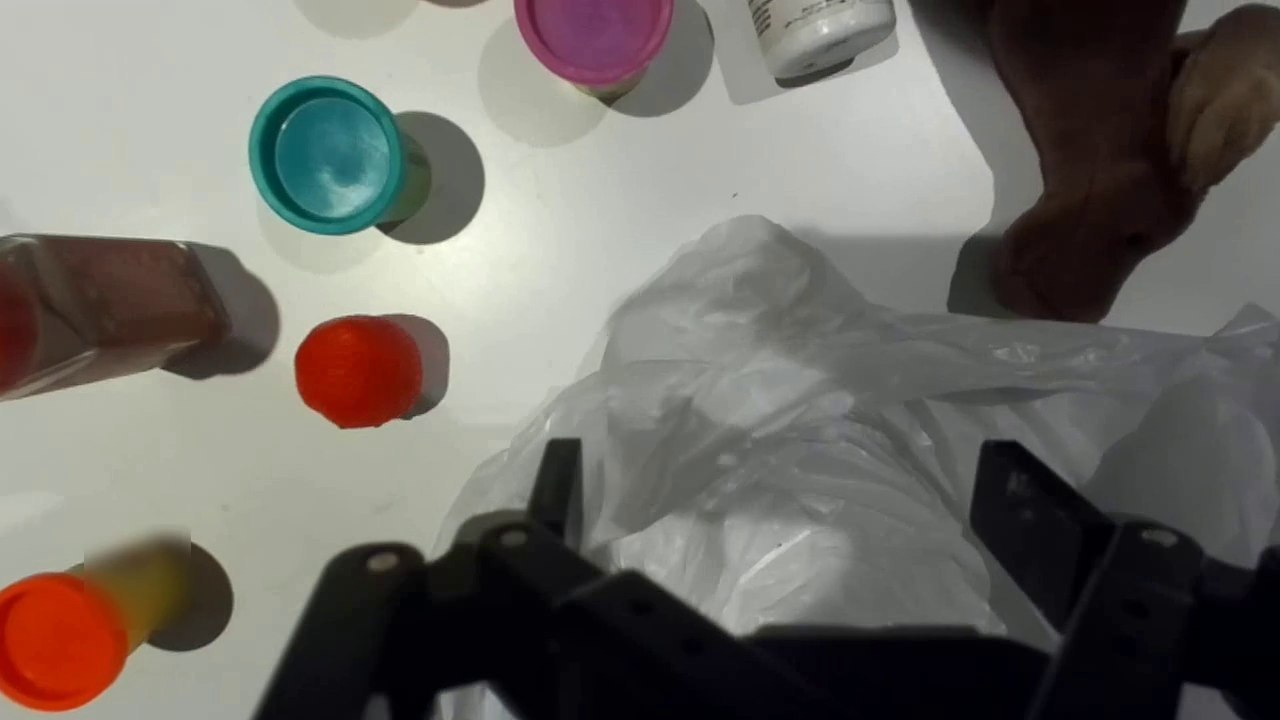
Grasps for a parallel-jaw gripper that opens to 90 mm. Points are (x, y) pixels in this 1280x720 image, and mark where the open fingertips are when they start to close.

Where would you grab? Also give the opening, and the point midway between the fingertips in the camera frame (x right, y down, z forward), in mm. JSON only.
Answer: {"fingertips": [[335, 263], [388, 70]], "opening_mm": 72, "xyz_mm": [-102, -71, 267]}

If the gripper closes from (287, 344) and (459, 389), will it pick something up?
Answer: Yes

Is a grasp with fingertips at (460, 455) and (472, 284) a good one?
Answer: No

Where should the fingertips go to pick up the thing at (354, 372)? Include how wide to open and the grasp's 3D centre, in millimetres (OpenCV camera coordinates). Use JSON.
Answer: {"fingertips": [[342, 290], [402, 441]], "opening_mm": 64, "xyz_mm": [-108, 1, 293]}

